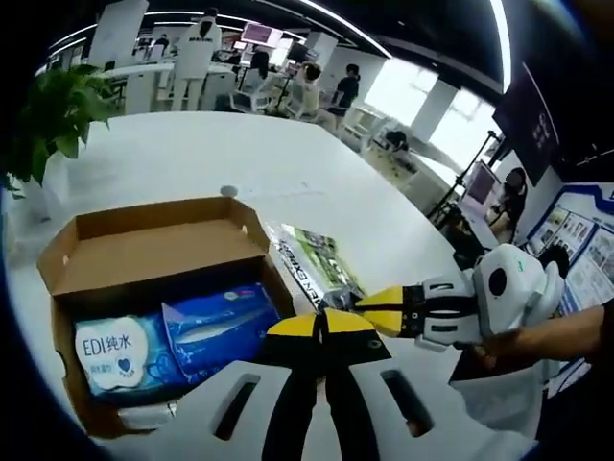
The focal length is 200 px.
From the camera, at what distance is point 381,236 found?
1.684ft

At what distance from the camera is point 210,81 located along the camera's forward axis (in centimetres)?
196.2

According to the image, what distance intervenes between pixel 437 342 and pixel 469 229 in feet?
2.433

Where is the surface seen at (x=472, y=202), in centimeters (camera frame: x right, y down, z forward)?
(76.0, -10.0, 76.8)

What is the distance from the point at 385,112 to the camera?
4632 millimetres

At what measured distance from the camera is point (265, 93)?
2212 mm

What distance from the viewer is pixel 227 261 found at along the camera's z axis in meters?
0.200

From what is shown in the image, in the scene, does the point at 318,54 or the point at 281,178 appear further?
the point at 318,54

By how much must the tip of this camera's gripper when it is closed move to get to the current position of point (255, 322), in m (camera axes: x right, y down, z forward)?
(-0.061, 0.055, 0.068)

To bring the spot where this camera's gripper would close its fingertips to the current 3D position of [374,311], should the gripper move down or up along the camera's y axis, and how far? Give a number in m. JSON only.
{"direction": "down", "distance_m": 0.031}

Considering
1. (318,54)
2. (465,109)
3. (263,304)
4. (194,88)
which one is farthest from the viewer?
(465,109)

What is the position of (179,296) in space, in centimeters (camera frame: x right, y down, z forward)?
(-15.0, 8.1, 17.8)

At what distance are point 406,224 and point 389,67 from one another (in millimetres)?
5893

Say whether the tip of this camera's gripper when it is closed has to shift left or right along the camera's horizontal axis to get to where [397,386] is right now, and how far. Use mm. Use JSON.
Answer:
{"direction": "right", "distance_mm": 27}

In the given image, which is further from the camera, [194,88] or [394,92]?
[394,92]

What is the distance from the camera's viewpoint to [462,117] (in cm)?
335.9

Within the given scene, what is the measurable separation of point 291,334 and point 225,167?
47.8 cm

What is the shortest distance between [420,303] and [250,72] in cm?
272.0

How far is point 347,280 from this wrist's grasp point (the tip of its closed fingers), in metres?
0.074

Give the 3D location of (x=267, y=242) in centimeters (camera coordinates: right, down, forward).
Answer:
(-5.7, 2.3, 23.3)

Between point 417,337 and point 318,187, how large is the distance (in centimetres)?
47.2

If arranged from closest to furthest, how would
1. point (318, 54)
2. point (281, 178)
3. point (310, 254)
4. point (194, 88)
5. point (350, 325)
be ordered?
point (350, 325), point (310, 254), point (281, 178), point (194, 88), point (318, 54)

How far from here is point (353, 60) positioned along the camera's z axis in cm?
475.9

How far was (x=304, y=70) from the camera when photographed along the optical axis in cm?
234.4

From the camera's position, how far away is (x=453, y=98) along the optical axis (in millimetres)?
3357

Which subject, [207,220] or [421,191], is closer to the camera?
[207,220]

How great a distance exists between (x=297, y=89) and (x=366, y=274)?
10.190 feet
